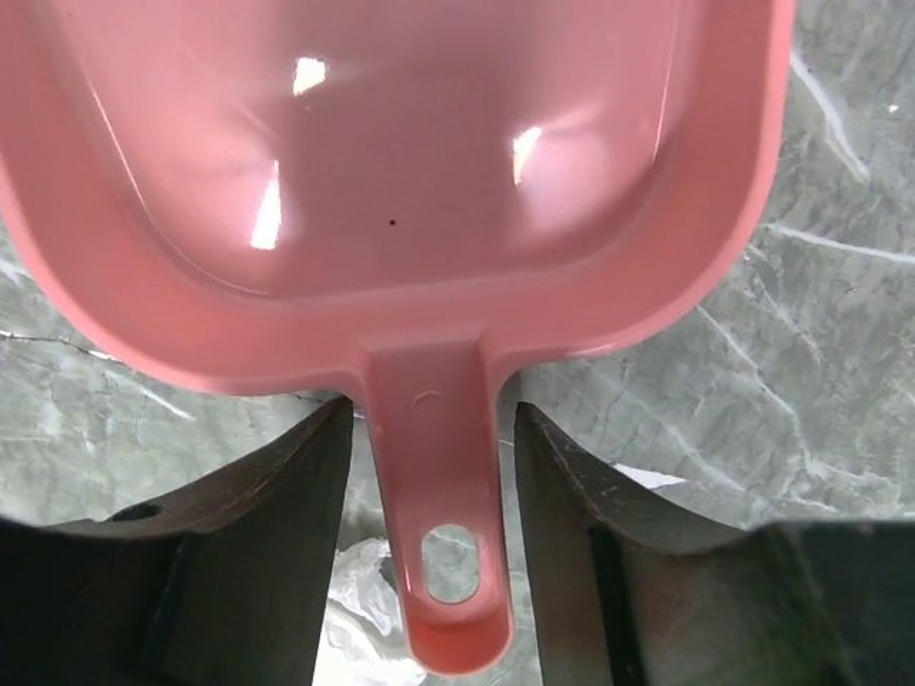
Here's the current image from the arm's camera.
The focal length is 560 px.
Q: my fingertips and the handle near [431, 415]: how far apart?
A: 2.6 cm
